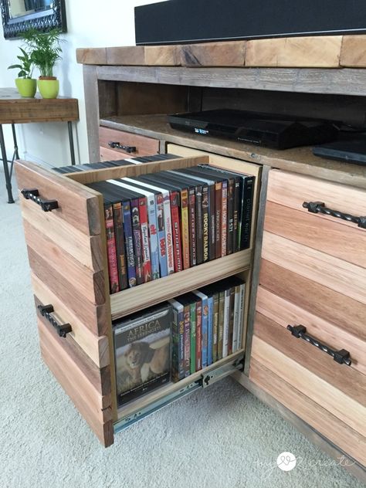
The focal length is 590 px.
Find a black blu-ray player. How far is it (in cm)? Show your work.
Location: (255, 127)
Edge pixels: (169, 120), (336, 135)
Size in pixels = √((336 − 169)² + (135 − 120)²) = 168 px
True size ≈ 37.3 cm
Depth = focal length × true size / size in pixels = 590 × 37.3 / 168 = 131.0 cm
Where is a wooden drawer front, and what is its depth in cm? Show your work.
Location: (79, 378)
Edge pixels: (36, 298), (112, 443)
Size in pixels = √((112 − 36)² + (443 − 298)²) = 164 px
True size ≈ 34.7 cm
Depth = focal length × true size / size in pixels = 590 × 34.7 / 164 = 124.8 cm
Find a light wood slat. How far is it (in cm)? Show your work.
Location: (137, 170)
Edge pixels: (67, 176), (208, 159)
Size in pixels = √((208 − 67)² + (176 − 159)²) = 142 px
True size ≈ 29.6 cm
Depth = focal length × true size / size in pixels = 590 × 29.6 / 142 = 123.0 cm
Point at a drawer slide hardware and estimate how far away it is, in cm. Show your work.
Location: (180, 392)
Edge pixels: (113, 428), (243, 360)
Size in pixels = √((243 − 113)² + (428 − 360)²) = 147 px
True size ≈ 32.5 cm
Depth = focal length × true size / size in pixels = 590 × 32.5 / 147 = 130.4 cm
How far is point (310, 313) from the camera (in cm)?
118.2
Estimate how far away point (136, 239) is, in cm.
113.7
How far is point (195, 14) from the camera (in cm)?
140.7
